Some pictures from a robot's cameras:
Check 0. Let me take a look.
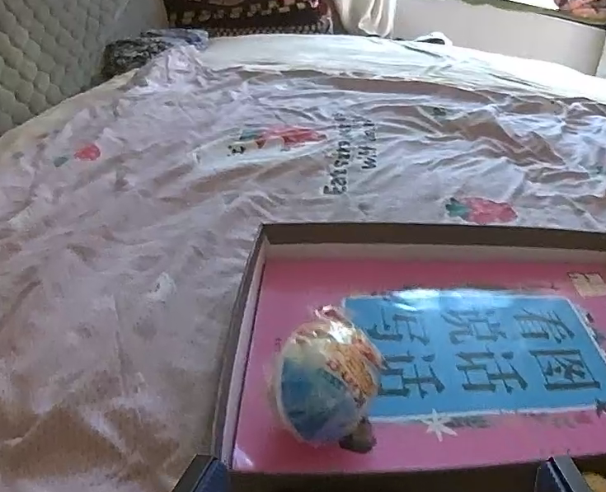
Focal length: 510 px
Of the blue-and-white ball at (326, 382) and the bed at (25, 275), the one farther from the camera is the bed.
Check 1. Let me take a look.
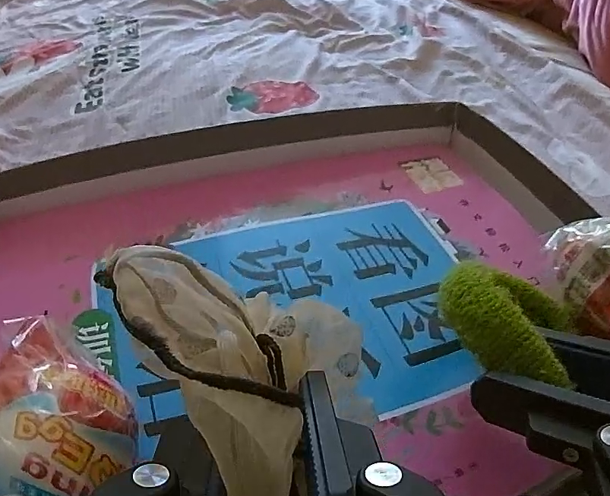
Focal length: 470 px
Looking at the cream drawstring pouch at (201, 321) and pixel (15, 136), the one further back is pixel (15, 136).
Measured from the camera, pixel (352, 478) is 3.2 in away.
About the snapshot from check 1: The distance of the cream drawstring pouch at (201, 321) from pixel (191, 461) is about 1.2 in.
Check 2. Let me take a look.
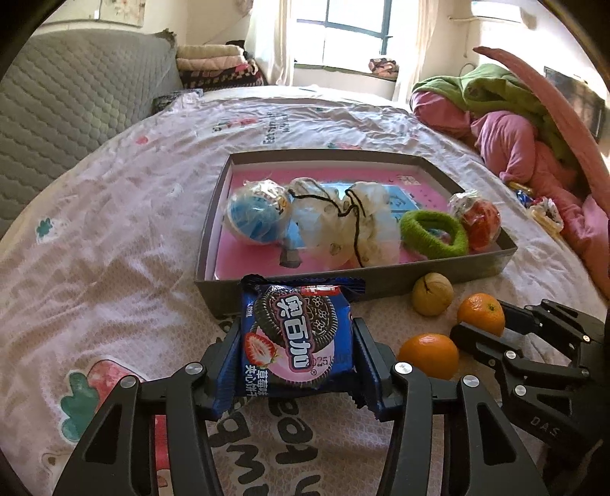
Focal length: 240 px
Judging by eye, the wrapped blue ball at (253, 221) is 6.3 in from the camera.
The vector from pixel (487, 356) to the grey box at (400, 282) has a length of 3.3 in.
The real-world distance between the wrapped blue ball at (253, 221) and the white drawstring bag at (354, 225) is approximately 2.8 in.
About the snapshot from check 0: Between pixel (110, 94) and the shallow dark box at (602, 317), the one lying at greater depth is pixel (110, 94).
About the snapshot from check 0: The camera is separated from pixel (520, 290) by 13.9 in.
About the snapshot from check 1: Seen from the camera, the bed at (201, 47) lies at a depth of 16.6 in.
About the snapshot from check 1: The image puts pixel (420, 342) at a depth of 7.3 in.
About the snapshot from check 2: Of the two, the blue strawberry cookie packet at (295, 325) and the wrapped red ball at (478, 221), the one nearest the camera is the blue strawberry cookie packet.
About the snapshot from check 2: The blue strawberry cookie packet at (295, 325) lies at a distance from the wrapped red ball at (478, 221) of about 8.3 in.
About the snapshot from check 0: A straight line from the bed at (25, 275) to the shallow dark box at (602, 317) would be 17.4 in long.
